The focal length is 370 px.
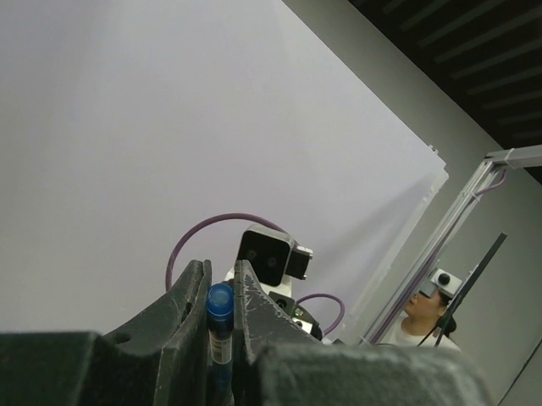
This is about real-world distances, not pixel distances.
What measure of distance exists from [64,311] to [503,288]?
367.1 cm

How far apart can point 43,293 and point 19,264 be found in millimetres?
74

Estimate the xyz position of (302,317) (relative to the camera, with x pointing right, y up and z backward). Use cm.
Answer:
(2.9, -10.7, -34.2)

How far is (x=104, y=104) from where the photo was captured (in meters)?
0.699

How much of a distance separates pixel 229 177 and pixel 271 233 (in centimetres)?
46.5

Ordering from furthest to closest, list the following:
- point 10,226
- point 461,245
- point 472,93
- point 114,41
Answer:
point 461,245, point 472,93, point 114,41, point 10,226

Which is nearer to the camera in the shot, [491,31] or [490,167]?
[490,167]

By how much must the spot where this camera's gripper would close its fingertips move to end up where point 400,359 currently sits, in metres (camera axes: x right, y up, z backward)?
(0.031, 0.011, 0.114)

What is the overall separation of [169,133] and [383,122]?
47.0 cm

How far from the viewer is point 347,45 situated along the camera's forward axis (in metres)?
2.793

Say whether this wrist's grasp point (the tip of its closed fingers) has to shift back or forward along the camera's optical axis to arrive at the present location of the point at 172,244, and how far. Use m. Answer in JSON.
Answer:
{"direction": "forward", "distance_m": 0.580}

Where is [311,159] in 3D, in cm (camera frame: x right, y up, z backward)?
(8.5, 9.4, -79.7)

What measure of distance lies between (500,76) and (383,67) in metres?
0.789

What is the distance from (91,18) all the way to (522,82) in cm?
291.2

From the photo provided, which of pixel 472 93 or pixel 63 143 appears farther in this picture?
pixel 472 93

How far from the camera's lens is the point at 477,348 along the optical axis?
328.3 centimetres

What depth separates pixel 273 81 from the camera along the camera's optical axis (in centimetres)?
78.0

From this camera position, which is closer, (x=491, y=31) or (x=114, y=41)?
(x=114, y=41)

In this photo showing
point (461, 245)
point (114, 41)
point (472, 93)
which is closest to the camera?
point (114, 41)

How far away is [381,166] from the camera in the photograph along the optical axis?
83.7 cm

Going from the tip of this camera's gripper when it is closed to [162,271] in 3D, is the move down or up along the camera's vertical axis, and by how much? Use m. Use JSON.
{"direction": "down", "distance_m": 0.114}

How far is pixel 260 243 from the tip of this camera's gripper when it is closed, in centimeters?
15.6

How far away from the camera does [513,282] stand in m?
3.387

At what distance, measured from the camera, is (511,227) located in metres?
3.390

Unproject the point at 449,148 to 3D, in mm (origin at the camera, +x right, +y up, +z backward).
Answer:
(1416, 436, -3023)

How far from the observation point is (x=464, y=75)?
9.196 ft

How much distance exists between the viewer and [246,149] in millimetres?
765
